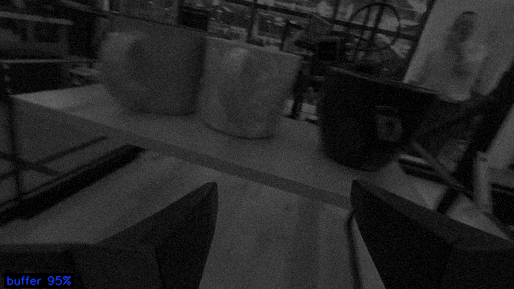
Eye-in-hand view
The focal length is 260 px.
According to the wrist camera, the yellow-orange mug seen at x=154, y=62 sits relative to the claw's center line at five centimetres up.
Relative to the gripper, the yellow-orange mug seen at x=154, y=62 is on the left.
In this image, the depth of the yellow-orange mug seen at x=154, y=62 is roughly twenty-six centimetres.
